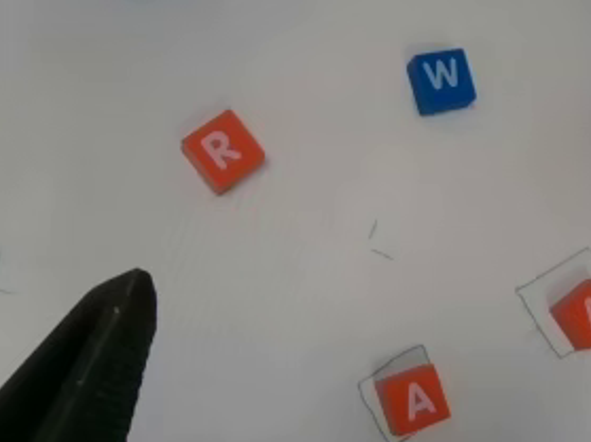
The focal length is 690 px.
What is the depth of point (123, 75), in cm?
33.9
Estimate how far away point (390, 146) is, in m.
0.374
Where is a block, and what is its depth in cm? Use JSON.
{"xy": [439, 68], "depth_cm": 36.9}
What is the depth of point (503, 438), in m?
0.376
